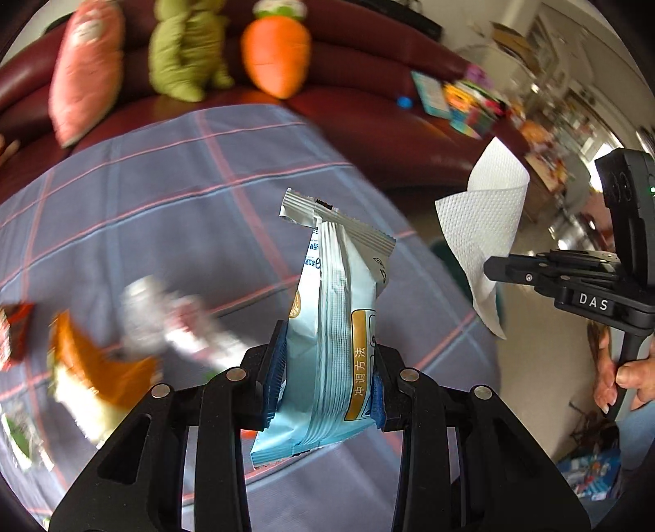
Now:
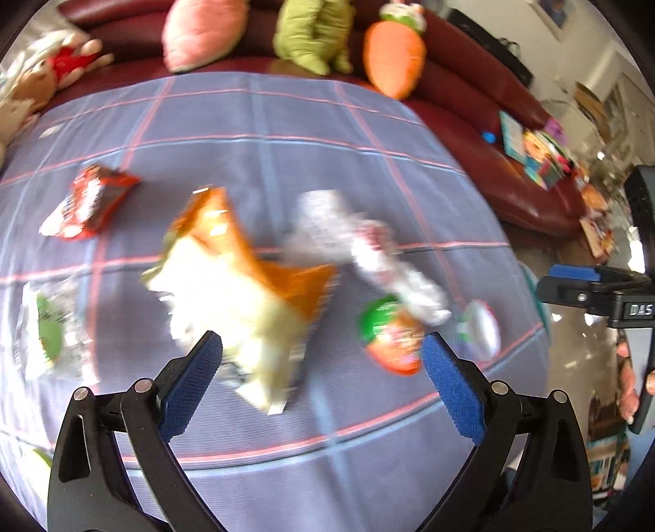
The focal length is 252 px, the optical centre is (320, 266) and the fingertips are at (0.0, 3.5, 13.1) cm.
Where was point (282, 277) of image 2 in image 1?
[111, 382]
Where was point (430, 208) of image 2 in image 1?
[284, 234]
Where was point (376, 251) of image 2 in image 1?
[188, 332]
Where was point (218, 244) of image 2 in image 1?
[72, 363]
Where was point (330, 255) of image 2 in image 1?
[153, 344]
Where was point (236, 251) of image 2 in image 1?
[80, 368]
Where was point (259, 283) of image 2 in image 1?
[94, 393]
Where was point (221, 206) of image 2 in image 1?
[68, 328]
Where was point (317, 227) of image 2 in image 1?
[140, 318]
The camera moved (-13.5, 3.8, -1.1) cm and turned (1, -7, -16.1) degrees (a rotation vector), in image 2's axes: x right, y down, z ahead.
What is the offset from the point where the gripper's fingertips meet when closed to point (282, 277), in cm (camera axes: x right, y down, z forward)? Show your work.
In image 1: (111, 382)
Lens distortion: too large to triangulate
Depth by eye: about 15.2 cm
Right of the camera = (x - centre x) * depth / focal length = (282 - 320) * 15.2 / 252 = -2.3 cm
Down from the camera = (y - centre y) * depth / focal length = (277 - 266) * 15.2 / 252 = 0.7 cm
From the fingertips = (right, down, depth) - fingertips = (-2.3, 0.7, 15.2) - (0.0, 3.5, 13.1) = (-2.3, -2.8, 2.1) cm
Between the fingers? no
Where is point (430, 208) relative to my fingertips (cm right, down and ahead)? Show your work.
In image 1: (284, 234)
Lens distortion: too large to triangulate
Depth by eye: about 29.9 cm
Right of the camera: about 14.3 cm
Down from the camera: about -7.5 cm
From the fingertips = (right, down, depth) - fingertips = (14.3, -7.5, 29.9) - (0.0, 3.5, 13.1) = (14.3, -11.0, 16.8) cm
Between the fingers? no
